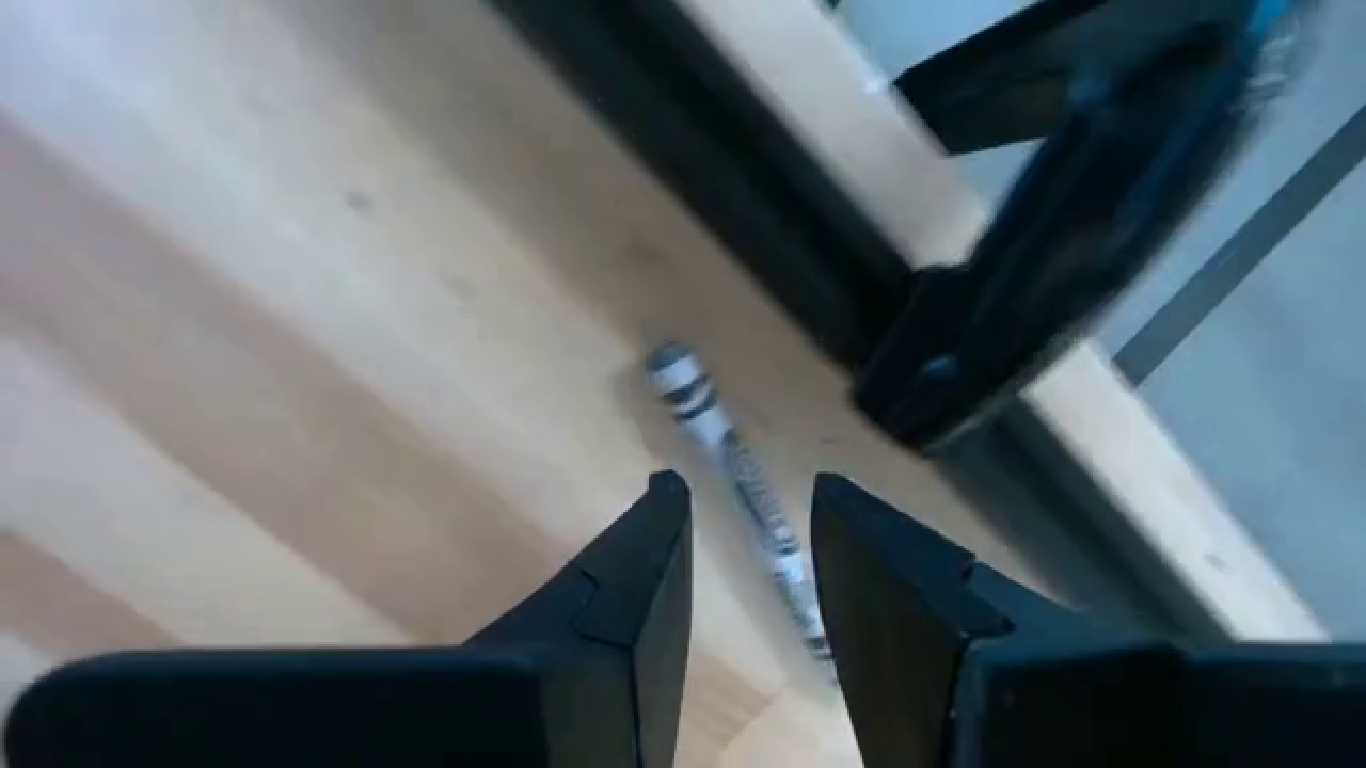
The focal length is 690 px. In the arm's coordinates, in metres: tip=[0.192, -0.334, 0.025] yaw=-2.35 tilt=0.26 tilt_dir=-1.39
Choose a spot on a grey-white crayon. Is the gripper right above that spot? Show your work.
Grey-white crayon: at (679, 380)
Spot straight below the gripper: (726, 455)
Gap right in the picture ≈ -0.009 m
Gap up in the picture ≈ 0.016 m
Picture right, in the arm's axes = (cos(yaw), sin(yaw)) = (cos(-2.35), sin(-2.35)) = (-0.703, -0.711)
Picture up, in the arm's axes = (-sin(yaw), cos(yaw)) = (0.711, -0.703)
Move = gap right * picture right + gap up * picture up = -0.009 * (-0.703, -0.711) + 0.016 * (0.711, -0.703) = (0.018, -0.005) m
Target = tip + move = (0.192, -0.334) + (0.018, -0.005) = (0.210, -0.339) m
Distance to move = sqrt(0.018^2 + (-0.005)^2) = 0.019 m
Lined up (within 0.02 m)? 0.019 < 0.02, so yes
